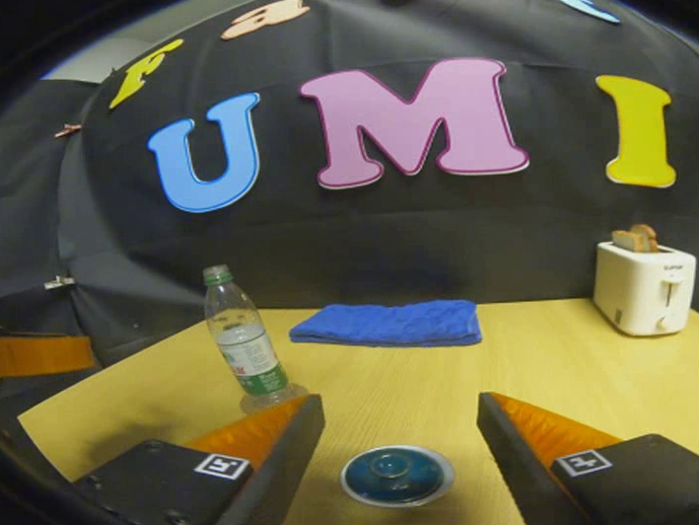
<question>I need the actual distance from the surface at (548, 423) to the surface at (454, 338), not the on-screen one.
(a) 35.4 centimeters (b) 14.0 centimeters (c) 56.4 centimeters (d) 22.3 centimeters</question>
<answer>a</answer>
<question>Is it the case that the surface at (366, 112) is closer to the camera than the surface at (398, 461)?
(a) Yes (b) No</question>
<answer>b</answer>
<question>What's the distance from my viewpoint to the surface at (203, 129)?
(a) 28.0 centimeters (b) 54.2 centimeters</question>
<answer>b</answer>
